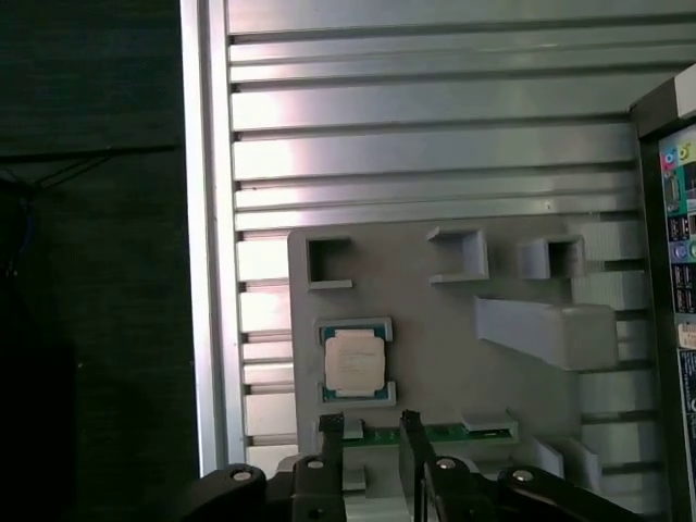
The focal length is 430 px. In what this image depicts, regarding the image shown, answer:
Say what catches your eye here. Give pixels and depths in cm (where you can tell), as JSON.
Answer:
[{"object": "tray", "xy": [435, 283]}, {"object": "thin green circuit strip", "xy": [452, 435], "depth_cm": 30.9}, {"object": "cpu", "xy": [355, 363], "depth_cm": 31.4}]

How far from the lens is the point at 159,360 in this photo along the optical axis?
1160 mm

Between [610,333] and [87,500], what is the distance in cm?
138.8

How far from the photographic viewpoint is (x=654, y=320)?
0.322 metres

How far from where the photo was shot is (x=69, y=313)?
116.6cm

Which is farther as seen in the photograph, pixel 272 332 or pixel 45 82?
pixel 45 82

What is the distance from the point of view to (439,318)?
332mm

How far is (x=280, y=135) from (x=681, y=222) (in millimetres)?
307

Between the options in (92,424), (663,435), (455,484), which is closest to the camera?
(455,484)

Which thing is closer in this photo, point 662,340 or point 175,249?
point 662,340

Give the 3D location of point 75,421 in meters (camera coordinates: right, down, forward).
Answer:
(-0.727, 0.420, 1.148)

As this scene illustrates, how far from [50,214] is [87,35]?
52.2 centimetres

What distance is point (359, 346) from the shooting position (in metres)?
0.315

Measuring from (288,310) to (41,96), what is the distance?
51.02 inches

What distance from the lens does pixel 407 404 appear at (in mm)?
327

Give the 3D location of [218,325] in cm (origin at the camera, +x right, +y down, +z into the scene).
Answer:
(-10.1, 4.8, 34.1)

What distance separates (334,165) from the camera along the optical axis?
1.125ft

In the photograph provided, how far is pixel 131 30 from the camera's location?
1214mm
